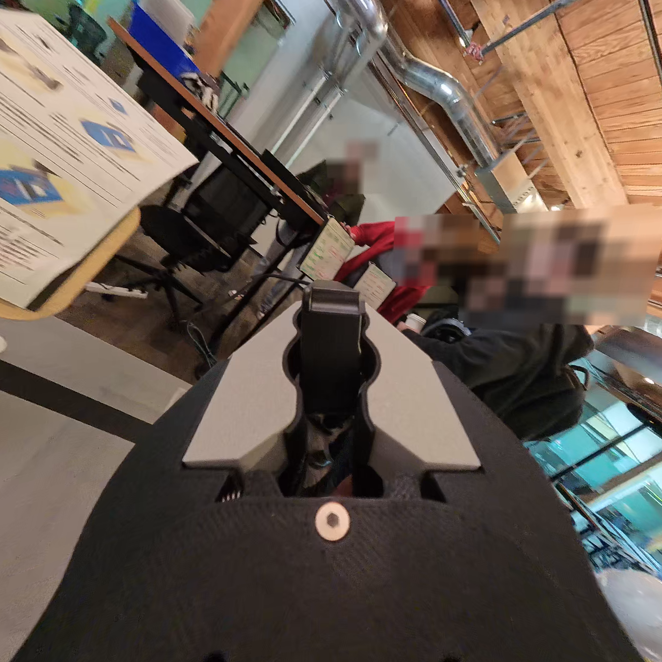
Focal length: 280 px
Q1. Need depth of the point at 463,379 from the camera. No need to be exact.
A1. It's roughly 78 cm from the lens.

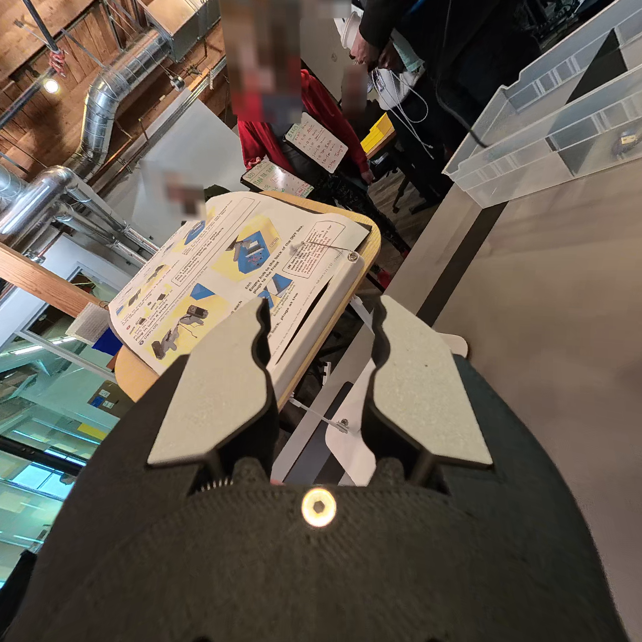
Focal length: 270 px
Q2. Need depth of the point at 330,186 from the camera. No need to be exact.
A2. It's roughly 176 cm from the lens.

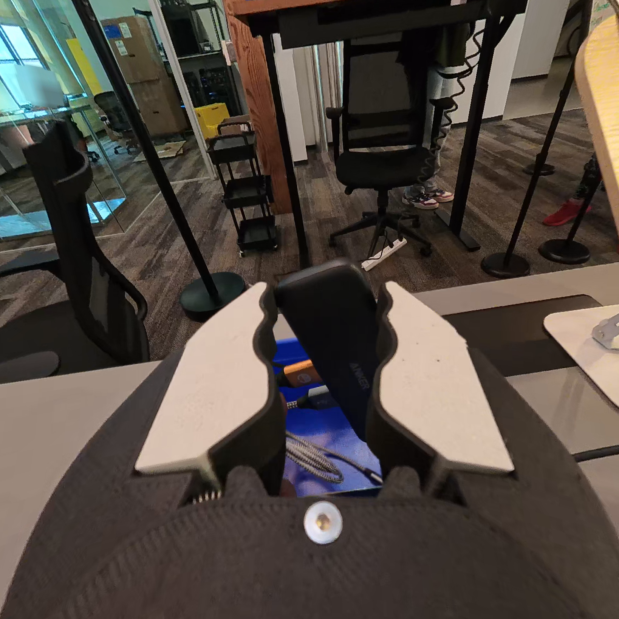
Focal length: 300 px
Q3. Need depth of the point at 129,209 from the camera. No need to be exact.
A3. It's roughly 325 cm from the lens.

